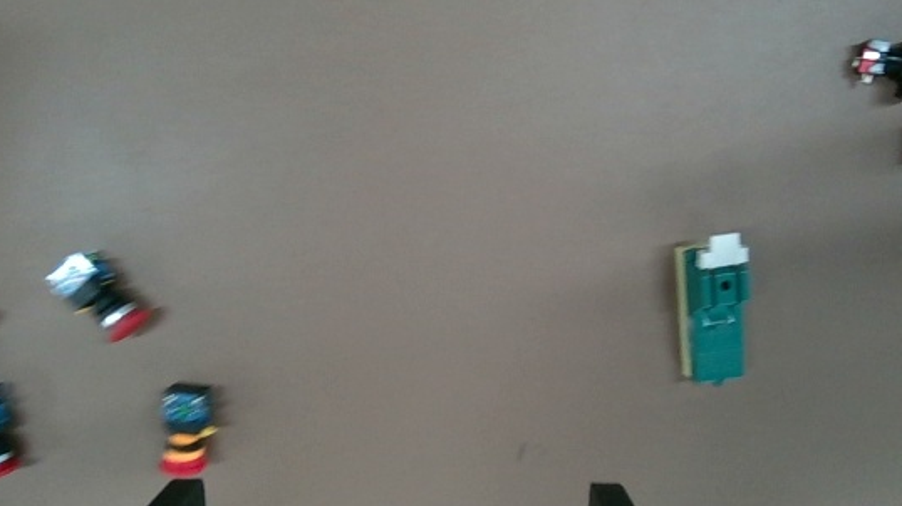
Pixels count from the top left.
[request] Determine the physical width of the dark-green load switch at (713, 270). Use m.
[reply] I'd put it at 0.053 meters.
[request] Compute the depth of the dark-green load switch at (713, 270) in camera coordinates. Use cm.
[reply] Roughly 54.4 centimeters.
